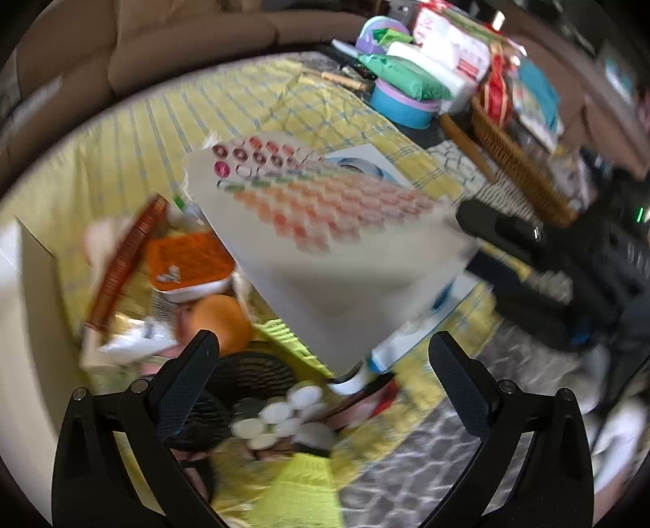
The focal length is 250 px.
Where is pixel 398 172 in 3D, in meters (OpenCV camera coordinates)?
(0.088, -0.104, 0.267)

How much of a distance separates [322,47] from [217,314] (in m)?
0.615

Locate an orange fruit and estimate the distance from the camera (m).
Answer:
(221, 321), 0.137 m

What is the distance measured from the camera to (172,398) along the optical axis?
6.4cm

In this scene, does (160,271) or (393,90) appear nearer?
(160,271)

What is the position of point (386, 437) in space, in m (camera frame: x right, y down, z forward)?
(0.050, 0.138, 0.159)

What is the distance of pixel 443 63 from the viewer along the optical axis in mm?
319

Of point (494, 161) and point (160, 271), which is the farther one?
point (494, 161)

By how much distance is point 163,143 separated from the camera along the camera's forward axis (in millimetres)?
236

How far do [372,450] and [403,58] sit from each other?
1.790ft

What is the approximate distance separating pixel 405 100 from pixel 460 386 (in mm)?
368

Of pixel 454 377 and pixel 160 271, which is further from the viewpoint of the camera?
pixel 160 271

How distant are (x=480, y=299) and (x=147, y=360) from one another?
0.970 ft

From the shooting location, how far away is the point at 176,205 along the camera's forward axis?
182 mm

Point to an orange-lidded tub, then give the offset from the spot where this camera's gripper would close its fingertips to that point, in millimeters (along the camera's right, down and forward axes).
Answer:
(187, 260), offset (-87, -36, 14)

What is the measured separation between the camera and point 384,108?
324 mm

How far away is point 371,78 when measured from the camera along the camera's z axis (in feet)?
1.200

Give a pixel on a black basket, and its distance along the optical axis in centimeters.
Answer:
(248, 377), 13.8 centimeters

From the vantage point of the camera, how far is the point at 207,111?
27.0 cm

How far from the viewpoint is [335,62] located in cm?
40.8
